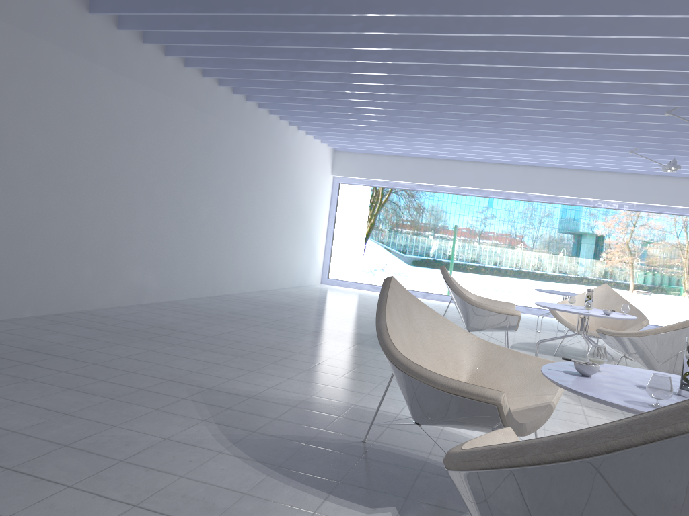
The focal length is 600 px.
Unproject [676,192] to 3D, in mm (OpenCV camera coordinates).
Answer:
(5120, -1012, 9201)

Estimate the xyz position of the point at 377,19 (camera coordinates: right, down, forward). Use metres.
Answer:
(0.25, -1.78, 4.46)

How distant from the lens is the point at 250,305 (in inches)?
270

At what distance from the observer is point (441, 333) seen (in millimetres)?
2718

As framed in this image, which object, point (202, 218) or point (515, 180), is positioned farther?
point (515, 180)

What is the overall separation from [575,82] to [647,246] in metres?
6.71

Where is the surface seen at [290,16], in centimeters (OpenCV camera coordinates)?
(-42, -189, 467)

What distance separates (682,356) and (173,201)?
15.8ft

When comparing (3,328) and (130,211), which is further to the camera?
(130,211)

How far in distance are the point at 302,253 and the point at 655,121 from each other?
18.6 ft

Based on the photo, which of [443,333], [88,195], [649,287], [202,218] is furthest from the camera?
[649,287]

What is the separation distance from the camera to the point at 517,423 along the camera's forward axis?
2.07 meters

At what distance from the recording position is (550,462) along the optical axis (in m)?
0.86

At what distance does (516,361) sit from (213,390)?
159 centimetres

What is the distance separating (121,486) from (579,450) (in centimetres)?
163

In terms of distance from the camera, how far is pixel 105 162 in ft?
17.1

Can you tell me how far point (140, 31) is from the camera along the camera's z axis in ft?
17.8

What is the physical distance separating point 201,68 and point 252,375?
376cm

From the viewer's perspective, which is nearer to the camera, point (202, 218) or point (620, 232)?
point (202, 218)

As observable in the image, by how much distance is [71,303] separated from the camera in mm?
5043

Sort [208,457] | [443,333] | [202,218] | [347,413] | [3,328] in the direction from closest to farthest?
[208,457] → [443,333] → [347,413] → [3,328] → [202,218]

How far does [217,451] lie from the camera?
2369mm

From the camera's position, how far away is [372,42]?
15.9ft
